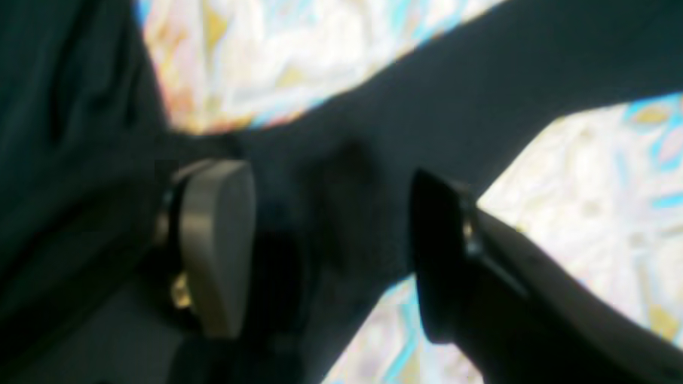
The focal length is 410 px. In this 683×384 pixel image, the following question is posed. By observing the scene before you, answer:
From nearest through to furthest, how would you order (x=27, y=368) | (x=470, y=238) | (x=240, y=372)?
(x=27, y=368)
(x=470, y=238)
(x=240, y=372)

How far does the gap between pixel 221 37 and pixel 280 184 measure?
0.263 feet

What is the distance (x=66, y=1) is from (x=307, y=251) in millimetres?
168

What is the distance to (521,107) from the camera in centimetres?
19.8

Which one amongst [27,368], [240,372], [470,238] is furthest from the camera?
[240,372]

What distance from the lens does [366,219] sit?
18.9cm

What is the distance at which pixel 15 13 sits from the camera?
0.197 metres

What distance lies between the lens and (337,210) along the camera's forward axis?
0.621ft

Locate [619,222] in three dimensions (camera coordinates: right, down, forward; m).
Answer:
(0.124, 0.014, 0.189)

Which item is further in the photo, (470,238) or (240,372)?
(240,372)

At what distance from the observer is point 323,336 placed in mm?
182

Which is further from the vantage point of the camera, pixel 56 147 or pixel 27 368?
pixel 56 147

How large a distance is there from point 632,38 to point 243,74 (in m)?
0.184

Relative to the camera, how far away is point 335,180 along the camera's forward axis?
19.2 cm

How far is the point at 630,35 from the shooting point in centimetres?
20.2

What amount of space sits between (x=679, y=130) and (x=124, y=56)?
0.862 ft

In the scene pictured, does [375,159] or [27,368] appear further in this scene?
[375,159]

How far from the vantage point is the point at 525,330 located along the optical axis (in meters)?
0.067

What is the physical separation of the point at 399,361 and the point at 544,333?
0.130 metres

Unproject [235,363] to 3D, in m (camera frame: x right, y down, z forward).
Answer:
(-0.047, 0.076, 0.177)

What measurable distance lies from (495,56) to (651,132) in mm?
78

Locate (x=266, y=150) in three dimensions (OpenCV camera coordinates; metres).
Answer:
(-0.035, -0.019, 0.194)

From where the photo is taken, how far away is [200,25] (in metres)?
0.206
